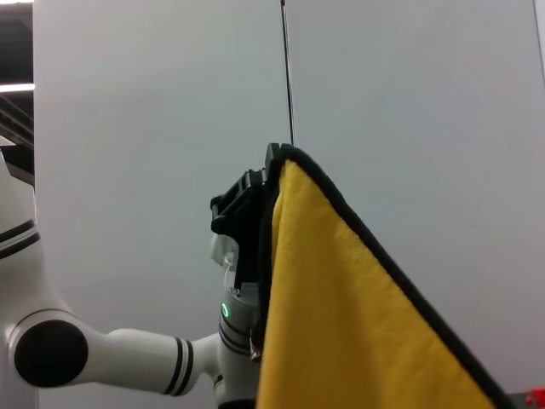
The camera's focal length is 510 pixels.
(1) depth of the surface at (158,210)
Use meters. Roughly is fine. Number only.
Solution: 0.75
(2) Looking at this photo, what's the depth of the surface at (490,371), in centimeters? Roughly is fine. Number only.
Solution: 73
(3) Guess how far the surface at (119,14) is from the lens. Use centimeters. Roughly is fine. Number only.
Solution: 80
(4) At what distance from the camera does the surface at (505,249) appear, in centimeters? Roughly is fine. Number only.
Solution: 76
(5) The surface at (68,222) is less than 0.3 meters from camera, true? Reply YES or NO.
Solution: NO
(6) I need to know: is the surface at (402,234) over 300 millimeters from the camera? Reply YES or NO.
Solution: YES
